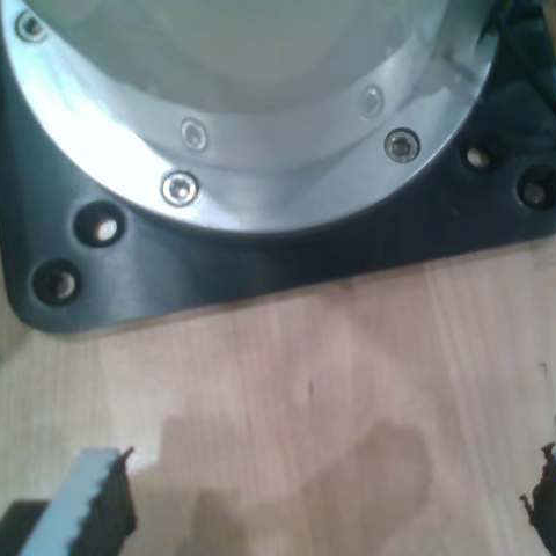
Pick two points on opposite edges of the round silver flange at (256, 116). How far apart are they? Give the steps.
Real span ≈ 10.2 cm
Edge pixels: (36, 116), (467, 116)
Span in the image = 467 − 36 = 431 px
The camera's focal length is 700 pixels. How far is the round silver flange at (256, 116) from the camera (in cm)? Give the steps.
Depth = focal length × real span ÷ span in the image = 700 × 10.2 ÷ 431 = 16.6 cm
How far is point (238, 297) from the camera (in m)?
0.176
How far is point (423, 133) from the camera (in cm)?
17.0
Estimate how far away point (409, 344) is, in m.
0.180
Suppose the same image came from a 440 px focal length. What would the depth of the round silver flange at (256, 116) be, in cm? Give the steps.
Depth = focal length × real span ÷ span in the image = 440 × 10.2 ÷ 431 = 10.4 cm
